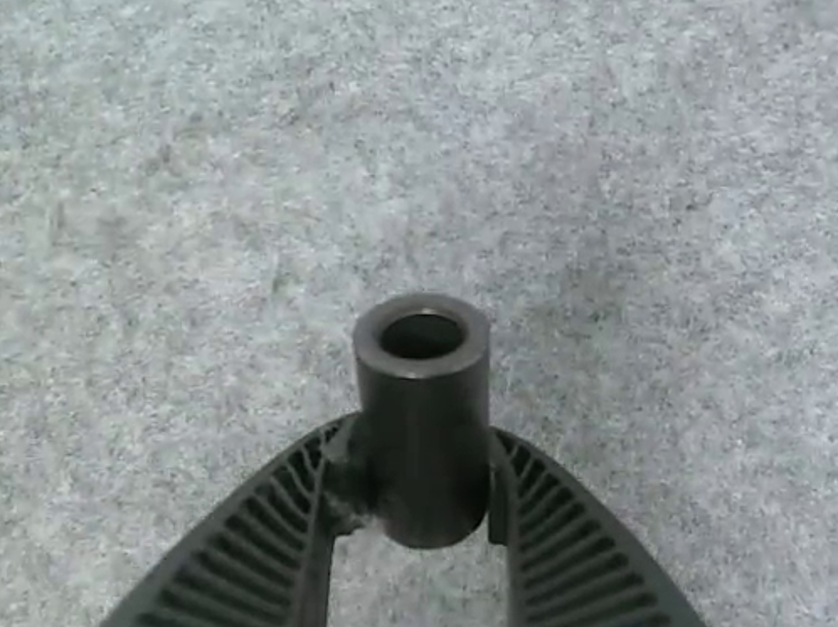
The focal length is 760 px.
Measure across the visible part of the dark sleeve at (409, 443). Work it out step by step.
True size ≈ 4.1 cm
Opposite edges: (409, 295), (409, 547)
Size in pixels = 547 - 295 = 252 px
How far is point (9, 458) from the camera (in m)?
0.241
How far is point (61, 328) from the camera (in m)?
0.258
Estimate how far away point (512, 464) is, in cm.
12.1
